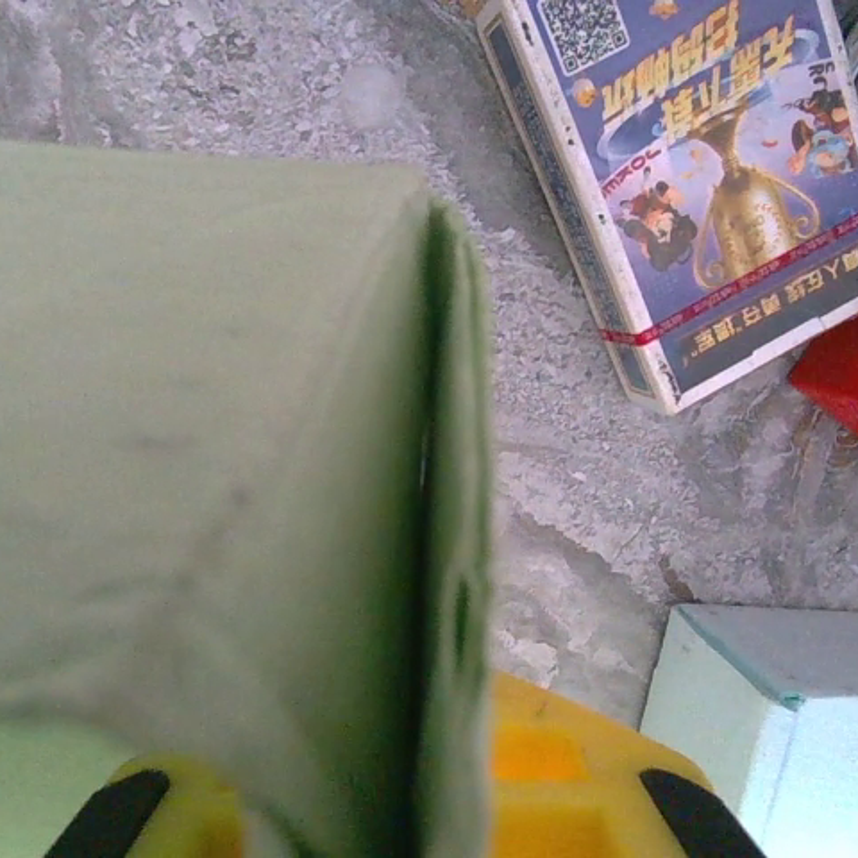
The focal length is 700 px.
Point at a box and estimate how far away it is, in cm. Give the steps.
Location: (690, 129)
Endpoints: (556, 217), (853, 95)
Span in pixels = sqrt((853 - 556)^2 + (217 - 95)^2) = 321 px
Physical span: about 6.1 cm
Depth = focal length * physical span / span in pixels = 700 * 6.1 / 321 = 13.3 cm
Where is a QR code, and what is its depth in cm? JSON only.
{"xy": [588, 27], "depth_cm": 12.5}
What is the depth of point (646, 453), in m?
0.167
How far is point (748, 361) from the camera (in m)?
0.145
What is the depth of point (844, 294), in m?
0.145
